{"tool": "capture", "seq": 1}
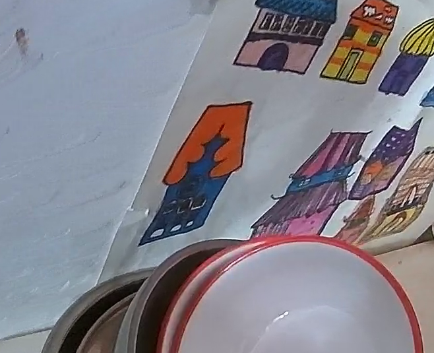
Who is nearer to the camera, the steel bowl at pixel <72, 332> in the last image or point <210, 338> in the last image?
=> The steel bowl at pixel <72, 332> in the last image and point <210, 338> in the last image differ in depth, and the closer of them is point <210, 338> in the last image.
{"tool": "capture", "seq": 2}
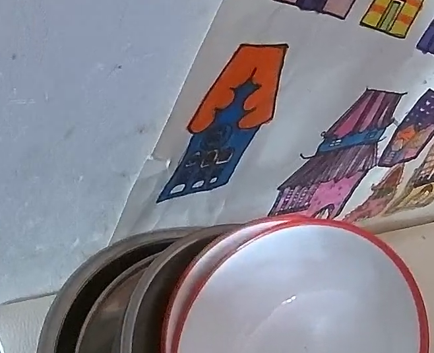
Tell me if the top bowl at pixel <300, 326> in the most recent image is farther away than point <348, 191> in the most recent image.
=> no
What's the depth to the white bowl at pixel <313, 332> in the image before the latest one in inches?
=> Looking through the camera, the white bowl at pixel <313, 332> in the image before the latest one is about 6.5 inches away.
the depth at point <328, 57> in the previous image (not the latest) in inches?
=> The range from the camera to point <328, 57> in the previous image (not the latest) is 8.7 inches.
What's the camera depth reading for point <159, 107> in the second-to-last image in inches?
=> Along the camera's viewing axis, point <159, 107> in the second-to-last image is 7.3 inches out.
